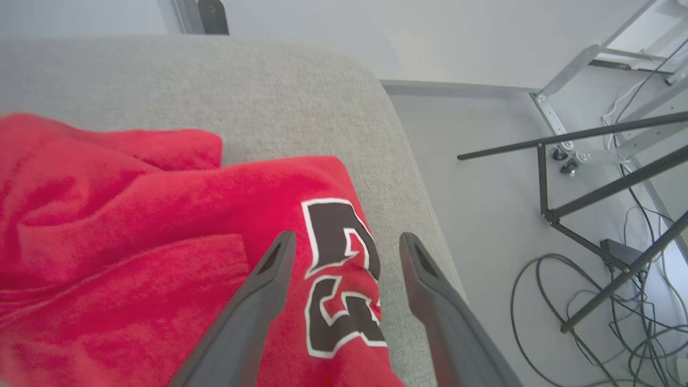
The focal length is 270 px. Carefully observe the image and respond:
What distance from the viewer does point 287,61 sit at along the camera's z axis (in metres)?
0.279

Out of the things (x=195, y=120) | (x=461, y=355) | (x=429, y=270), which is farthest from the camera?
(x=195, y=120)

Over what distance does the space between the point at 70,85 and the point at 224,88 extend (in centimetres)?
12.2

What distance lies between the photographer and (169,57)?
25.1cm

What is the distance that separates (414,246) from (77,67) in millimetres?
315

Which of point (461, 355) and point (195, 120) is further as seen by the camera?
point (195, 120)

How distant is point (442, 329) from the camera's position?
0.067 metres

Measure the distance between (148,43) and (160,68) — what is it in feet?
0.152

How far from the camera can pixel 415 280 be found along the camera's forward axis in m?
0.083

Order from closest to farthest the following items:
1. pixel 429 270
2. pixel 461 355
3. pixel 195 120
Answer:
pixel 461 355
pixel 429 270
pixel 195 120

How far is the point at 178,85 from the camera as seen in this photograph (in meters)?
0.234

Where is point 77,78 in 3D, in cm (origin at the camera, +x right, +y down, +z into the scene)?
(-22.6, -9.6, 21.5)

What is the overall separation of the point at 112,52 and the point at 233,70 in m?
0.111

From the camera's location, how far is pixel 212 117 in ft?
0.738

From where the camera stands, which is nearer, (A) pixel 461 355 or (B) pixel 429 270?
(A) pixel 461 355

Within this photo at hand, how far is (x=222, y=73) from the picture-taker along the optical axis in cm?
25.4

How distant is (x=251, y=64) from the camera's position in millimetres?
269

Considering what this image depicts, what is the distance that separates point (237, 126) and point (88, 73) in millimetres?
140

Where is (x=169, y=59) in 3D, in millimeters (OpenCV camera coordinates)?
(-167, -126, 249)

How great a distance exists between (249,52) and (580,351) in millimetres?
1096

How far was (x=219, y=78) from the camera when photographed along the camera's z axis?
0.819 ft

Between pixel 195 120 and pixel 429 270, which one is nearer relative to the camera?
pixel 429 270

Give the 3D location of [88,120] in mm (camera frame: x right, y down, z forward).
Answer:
(-200, -56, 200)
